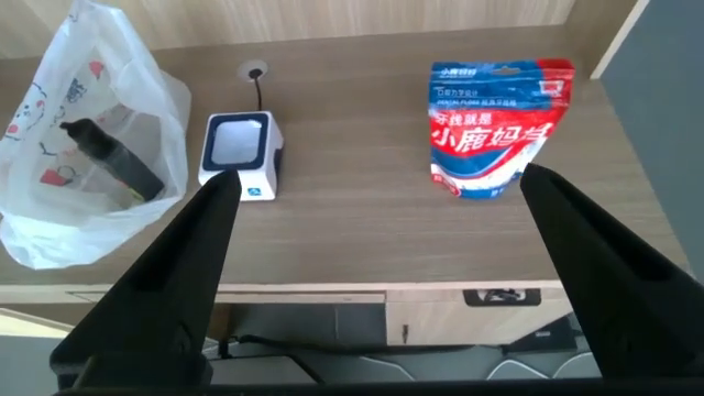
1. Does the spot at (690, 176) appear closer to the camera than the spot at (486, 345) in this picture?
no
2. i need the depth for the spot at (4, 234)
Roughly is fine.
about 46 centimeters
3. Between the spot at (364, 97) and the spot at (359, 282), which is nearer the lens?
the spot at (359, 282)
4. What's the range from the camera to the spot at (271, 72)? Roughly is fine.
about 65 centimeters
